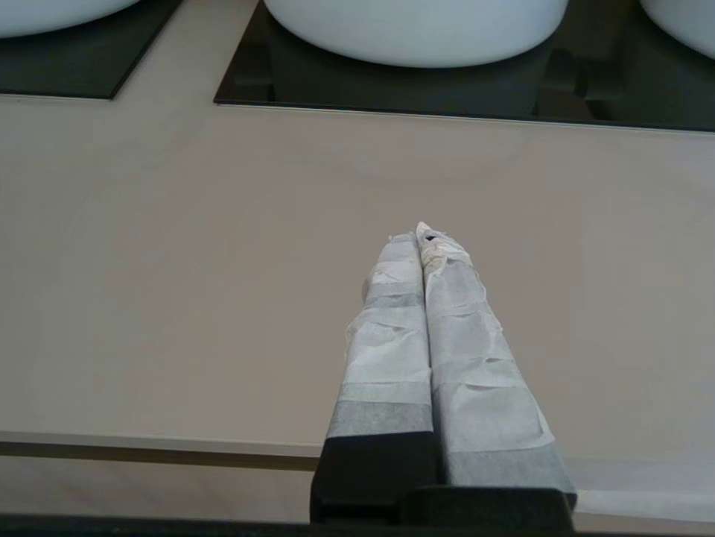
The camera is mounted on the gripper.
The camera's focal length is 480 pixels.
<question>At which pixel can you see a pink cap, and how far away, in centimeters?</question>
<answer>This photo doesn't show any pink cap.</answer>
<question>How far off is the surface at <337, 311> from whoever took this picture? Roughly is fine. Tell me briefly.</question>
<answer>It's 27 centimeters away.</answer>
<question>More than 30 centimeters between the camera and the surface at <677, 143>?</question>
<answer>Yes.</answer>
